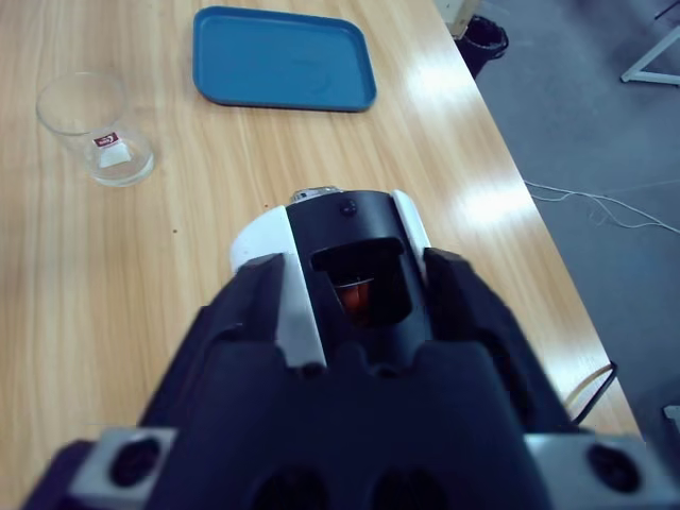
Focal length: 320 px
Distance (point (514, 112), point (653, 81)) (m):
1.45
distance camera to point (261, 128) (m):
0.40
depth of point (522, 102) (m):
1.72
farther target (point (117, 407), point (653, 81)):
point (653, 81)
